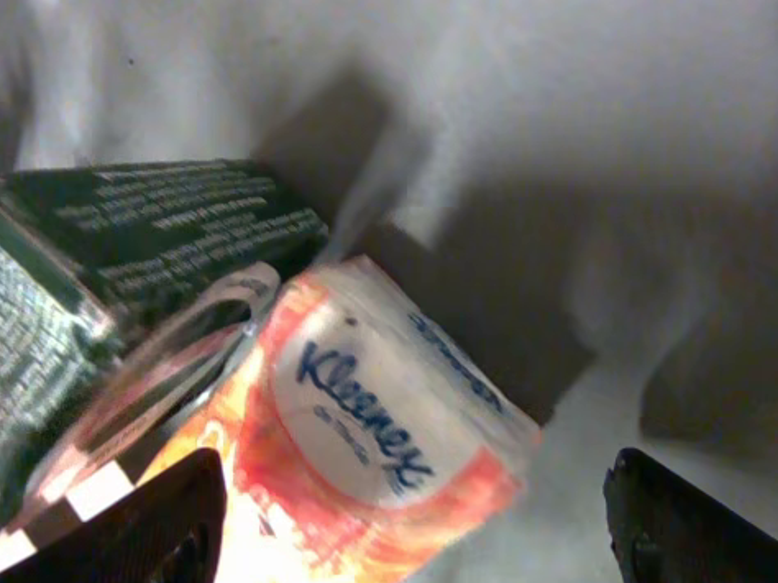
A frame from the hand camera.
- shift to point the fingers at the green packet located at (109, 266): 1.3 in left, then 1.9 in up.
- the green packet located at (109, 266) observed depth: 2.4 in.
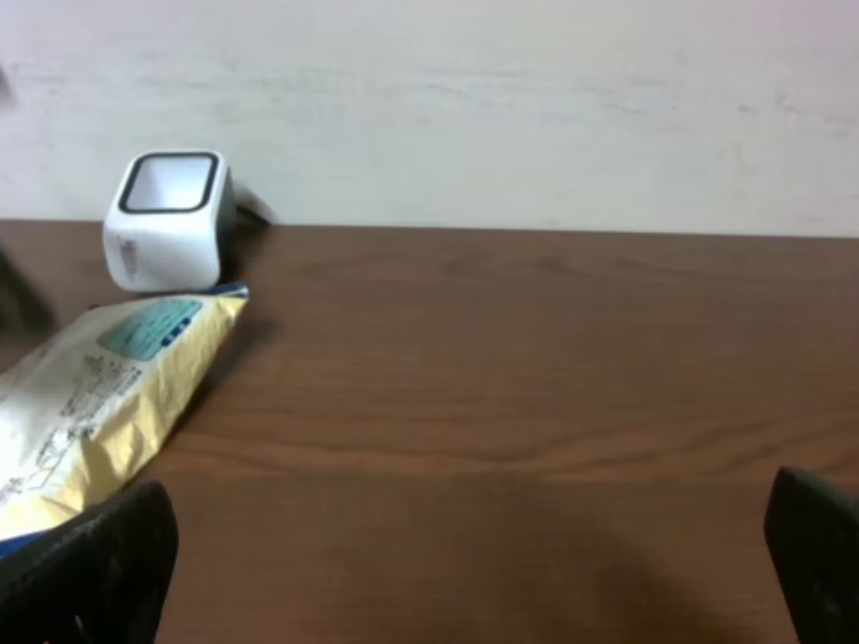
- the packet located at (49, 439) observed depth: 11.3 in.
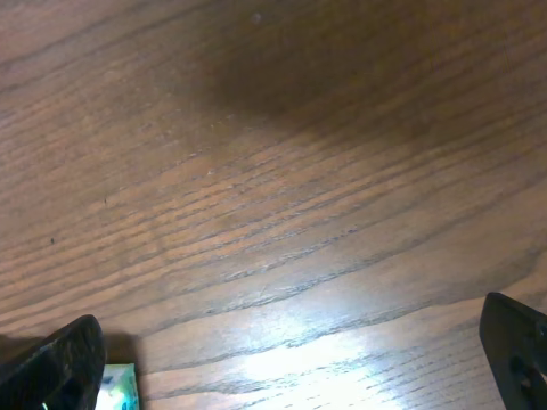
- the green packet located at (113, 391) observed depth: 7.1 in.
